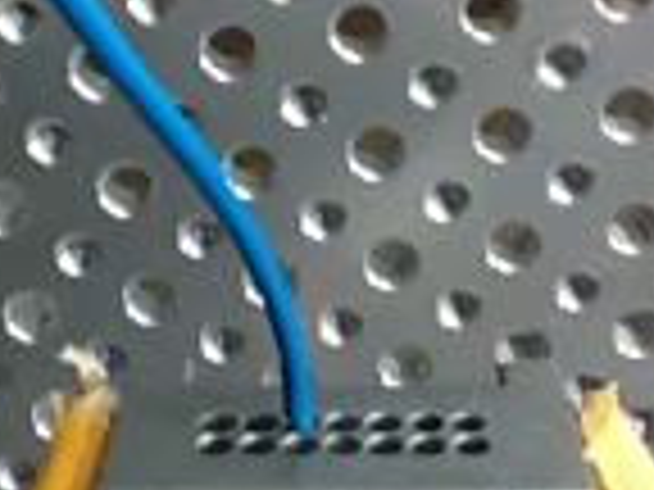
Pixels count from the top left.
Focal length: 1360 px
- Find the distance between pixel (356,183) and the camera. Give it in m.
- 0.218 m.
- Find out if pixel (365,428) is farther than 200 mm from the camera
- No.
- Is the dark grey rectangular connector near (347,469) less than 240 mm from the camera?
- Yes.
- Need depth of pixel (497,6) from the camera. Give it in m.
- 0.214 m.
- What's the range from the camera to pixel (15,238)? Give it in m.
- 0.219 m.
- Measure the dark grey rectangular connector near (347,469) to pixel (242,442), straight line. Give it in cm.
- 1.0 cm.
